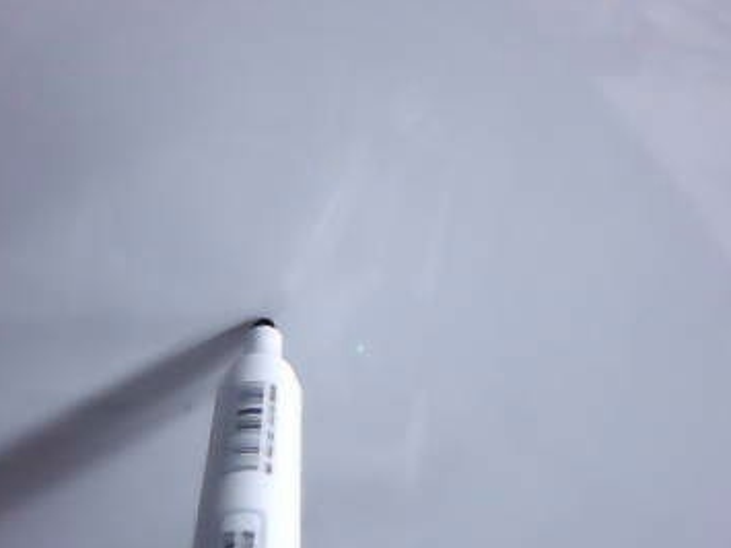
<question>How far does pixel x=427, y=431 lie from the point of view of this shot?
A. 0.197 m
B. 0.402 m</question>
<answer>A.</answer>
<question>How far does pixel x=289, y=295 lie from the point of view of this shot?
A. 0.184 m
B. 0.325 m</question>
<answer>A.</answer>
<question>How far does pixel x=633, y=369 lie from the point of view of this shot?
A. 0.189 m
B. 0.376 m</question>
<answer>A.</answer>
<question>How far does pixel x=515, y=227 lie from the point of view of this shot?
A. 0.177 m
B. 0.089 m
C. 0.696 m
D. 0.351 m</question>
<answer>A.</answer>
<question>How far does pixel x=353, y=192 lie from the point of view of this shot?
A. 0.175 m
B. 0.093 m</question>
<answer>A.</answer>
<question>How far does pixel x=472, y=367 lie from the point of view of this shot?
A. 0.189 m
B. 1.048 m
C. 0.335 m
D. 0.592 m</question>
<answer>A.</answer>
